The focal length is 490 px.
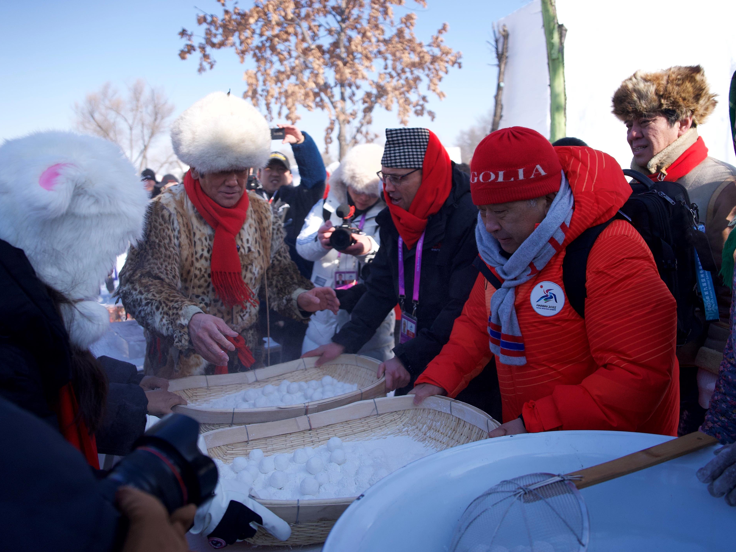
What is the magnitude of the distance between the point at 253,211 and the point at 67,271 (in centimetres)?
158

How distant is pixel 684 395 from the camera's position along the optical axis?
7.34ft

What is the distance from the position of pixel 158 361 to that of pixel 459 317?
1.51m

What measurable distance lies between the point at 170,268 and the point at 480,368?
1426mm

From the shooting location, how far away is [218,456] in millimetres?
1721

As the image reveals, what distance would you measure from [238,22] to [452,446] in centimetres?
1103

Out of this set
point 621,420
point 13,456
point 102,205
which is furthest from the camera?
point 621,420

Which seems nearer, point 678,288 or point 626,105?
point 678,288

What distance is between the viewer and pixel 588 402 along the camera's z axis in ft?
4.43

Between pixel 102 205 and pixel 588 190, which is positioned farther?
pixel 588 190

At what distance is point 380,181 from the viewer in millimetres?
3446

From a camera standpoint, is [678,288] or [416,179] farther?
[416,179]

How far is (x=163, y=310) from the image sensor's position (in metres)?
2.01

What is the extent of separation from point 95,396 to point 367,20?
37.2 feet

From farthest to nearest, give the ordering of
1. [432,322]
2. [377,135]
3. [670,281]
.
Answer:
[377,135], [432,322], [670,281]

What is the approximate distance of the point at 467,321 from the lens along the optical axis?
1921mm

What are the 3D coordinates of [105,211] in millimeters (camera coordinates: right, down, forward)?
(-605, -149, 1120)

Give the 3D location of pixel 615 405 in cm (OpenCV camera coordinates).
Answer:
(66, 35, 134)

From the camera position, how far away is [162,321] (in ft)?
6.58

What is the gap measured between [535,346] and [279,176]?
13.8 ft

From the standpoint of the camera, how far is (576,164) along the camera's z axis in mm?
1598

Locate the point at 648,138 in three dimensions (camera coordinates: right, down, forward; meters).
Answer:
(1.43, -0.70, 2.53)

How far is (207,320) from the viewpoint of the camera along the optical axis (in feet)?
6.41
